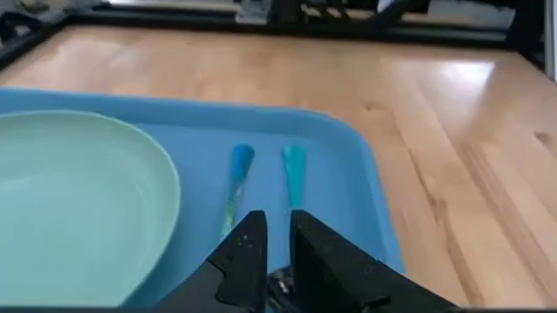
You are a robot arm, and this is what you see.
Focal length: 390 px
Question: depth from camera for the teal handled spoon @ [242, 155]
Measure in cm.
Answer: 35.4

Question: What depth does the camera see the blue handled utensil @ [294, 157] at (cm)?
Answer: 35.4

